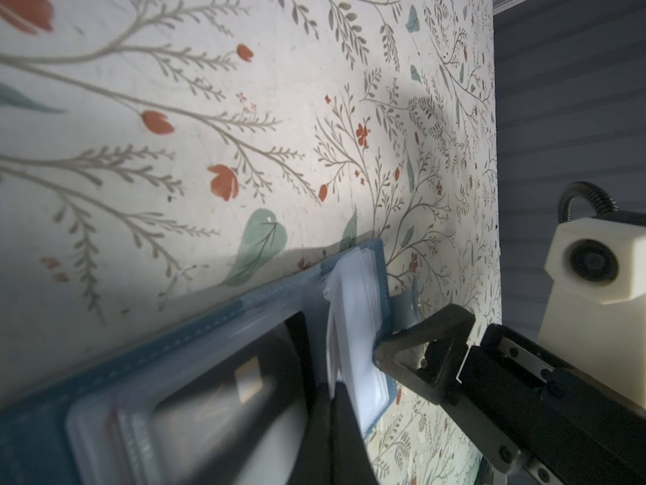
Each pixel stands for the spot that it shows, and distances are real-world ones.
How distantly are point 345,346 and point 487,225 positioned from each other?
40.6 centimetres

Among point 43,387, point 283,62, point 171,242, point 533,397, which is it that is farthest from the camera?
point 533,397

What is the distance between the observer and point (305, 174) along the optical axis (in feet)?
0.416

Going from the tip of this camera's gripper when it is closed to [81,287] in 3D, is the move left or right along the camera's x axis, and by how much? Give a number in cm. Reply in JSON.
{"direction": "left", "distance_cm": 6.1}

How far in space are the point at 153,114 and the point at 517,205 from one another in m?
0.648

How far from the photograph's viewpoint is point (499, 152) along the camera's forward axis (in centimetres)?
55.6

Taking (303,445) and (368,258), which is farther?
(368,258)

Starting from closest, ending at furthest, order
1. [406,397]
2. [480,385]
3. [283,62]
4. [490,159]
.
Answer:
[283,62] < [480,385] < [406,397] < [490,159]

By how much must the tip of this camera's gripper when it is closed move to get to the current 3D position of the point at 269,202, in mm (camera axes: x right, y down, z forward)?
(-24, -66, 17)

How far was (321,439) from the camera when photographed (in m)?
0.068

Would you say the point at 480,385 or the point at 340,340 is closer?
the point at 340,340

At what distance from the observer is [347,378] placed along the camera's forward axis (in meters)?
0.137

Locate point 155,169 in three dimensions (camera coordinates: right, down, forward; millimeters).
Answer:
(-49, -20, 81)

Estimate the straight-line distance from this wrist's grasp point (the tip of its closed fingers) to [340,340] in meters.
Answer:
0.038

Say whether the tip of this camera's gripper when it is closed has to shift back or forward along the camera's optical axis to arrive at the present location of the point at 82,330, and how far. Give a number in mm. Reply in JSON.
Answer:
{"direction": "back", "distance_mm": 26}

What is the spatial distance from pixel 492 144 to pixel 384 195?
1.388 ft

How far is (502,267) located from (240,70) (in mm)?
642

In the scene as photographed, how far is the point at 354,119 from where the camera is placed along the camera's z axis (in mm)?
157

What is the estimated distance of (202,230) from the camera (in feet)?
0.299

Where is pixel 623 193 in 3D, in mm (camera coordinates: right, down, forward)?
(512, -78, 448)

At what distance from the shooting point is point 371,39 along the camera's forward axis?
171 millimetres

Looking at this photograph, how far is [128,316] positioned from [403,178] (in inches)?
7.30

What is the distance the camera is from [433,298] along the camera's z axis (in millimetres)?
254

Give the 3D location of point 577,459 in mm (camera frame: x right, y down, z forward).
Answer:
(126, 100, 130)

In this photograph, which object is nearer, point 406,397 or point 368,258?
point 368,258

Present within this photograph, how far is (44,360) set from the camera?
6.3cm

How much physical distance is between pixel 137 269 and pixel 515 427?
207 millimetres
